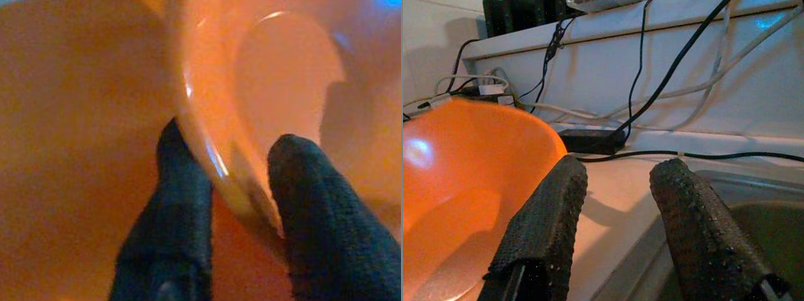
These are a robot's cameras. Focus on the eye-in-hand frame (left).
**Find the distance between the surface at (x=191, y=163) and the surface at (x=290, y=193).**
About 0.8 inches

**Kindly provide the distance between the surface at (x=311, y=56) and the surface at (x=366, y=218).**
About 4.3 inches

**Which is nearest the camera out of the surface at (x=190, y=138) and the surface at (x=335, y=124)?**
The surface at (x=190, y=138)

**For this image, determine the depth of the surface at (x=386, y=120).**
About 6.8 inches

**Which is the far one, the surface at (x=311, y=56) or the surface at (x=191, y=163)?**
The surface at (x=311, y=56)

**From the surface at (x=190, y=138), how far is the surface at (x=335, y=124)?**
About 4.2 inches

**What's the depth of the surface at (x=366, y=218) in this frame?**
About 2.6 inches

